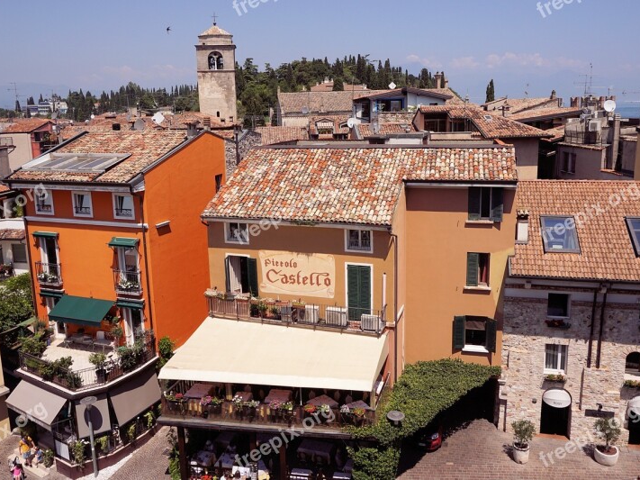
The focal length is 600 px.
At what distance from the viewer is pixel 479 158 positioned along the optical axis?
76.6 ft

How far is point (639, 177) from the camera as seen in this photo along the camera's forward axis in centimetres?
3084

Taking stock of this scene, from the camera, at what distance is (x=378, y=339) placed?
21.9 metres

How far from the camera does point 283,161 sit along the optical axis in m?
25.5

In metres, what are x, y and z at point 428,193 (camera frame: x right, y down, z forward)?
(4.22, -1.82, 23.27)

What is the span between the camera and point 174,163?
87.4 ft

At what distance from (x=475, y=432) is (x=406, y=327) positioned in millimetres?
5218

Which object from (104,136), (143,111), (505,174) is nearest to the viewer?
(505,174)

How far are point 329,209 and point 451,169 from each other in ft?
16.5

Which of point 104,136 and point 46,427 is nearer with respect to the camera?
point 46,427

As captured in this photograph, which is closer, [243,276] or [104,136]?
[243,276]

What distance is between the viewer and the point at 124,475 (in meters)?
23.6

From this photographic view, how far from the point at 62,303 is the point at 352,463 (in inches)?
584

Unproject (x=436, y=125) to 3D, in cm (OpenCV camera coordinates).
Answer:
(779, -767, 4024)

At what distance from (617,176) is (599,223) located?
11.0 meters

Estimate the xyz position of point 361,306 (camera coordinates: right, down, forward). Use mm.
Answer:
(1559, 2512, 22546)

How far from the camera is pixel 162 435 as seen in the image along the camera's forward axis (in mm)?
26194

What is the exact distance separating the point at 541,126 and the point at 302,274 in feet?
102

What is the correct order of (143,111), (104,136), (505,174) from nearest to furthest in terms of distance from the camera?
1. (505,174)
2. (104,136)
3. (143,111)

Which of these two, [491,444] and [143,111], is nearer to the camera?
[491,444]

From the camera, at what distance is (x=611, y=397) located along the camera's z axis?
23082mm

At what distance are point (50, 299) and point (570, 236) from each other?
23.1m

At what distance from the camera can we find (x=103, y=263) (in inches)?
1030
